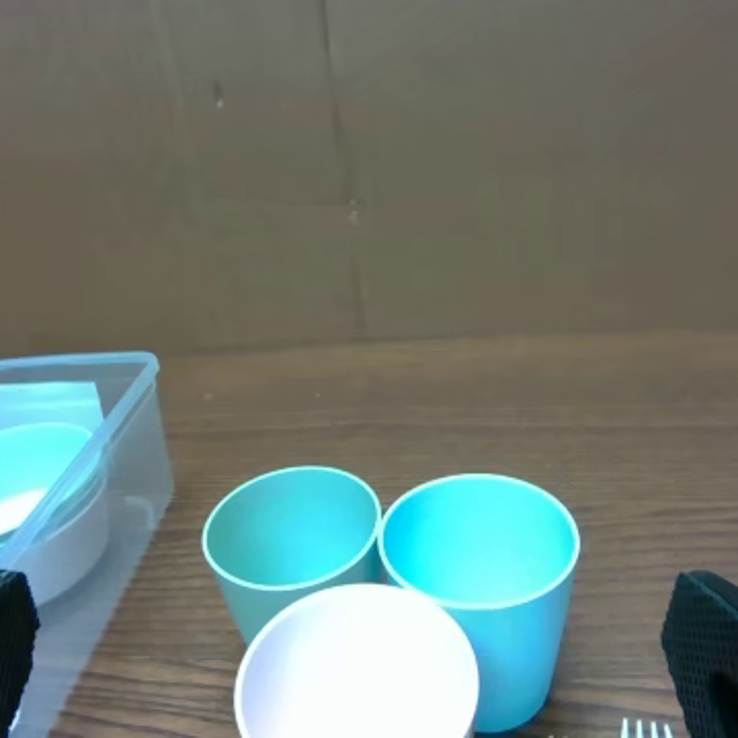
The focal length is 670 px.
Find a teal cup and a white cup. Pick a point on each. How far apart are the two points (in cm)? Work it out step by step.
Teal cup: at (480, 542), depth ≈ 29.6 cm
White cup: at (357, 665), depth ≈ 22.3 cm
Gap in the image plane ≈ 6.1 cm
Depth gap = 29.6 − 22.3 = 7.3 cm
Total distance = √(gap in the image plane² + depth gap²) = √(6.1² + 7.3²) = 9.5 cm
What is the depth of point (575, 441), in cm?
45.2
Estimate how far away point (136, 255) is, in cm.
63.5
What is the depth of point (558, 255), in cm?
57.0
